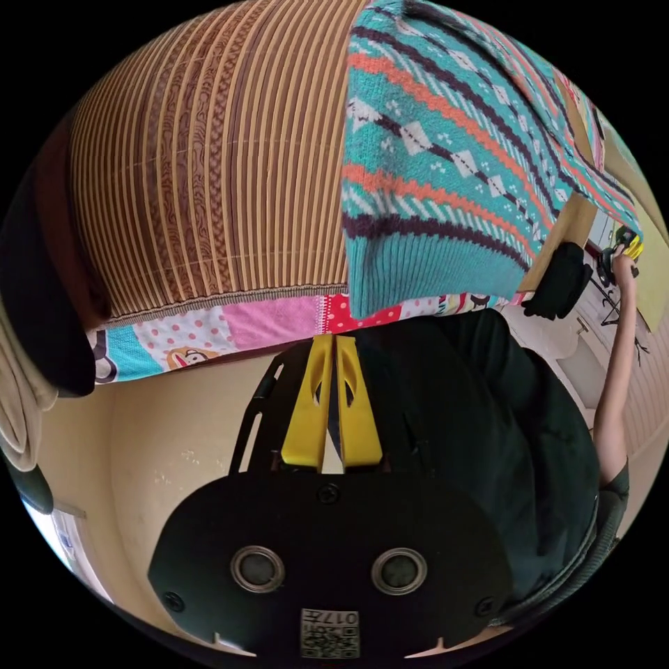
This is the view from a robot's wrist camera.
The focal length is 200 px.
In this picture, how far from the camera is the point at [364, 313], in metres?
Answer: approx. 0.214 m
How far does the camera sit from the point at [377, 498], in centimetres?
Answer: approx. 4.5 cm
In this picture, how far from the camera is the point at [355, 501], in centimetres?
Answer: approx. 4.4 cm
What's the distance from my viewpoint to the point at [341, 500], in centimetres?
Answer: approx. 4.4 cm
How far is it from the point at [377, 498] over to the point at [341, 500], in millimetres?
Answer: approx. 10 mm
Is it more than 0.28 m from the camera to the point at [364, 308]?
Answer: no
